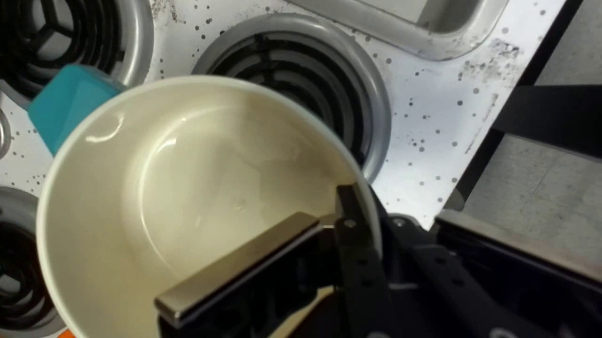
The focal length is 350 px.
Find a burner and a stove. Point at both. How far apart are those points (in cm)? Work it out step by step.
Burner: at (305, 75), depth ≈ 19.7 cm
Stove: at (179, 51), depth ≈ 22.6 cm
Gap across the image ≈ 8.6 cm
Depth gap = 22.6 - 19.7 = 2.9 cm
Distance = √(gap across the image² + depth gap²) = √(8.6² + 2.9²) = 9.1 cm
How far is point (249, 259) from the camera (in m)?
0.103
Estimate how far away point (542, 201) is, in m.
0.776
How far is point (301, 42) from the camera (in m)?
0.191
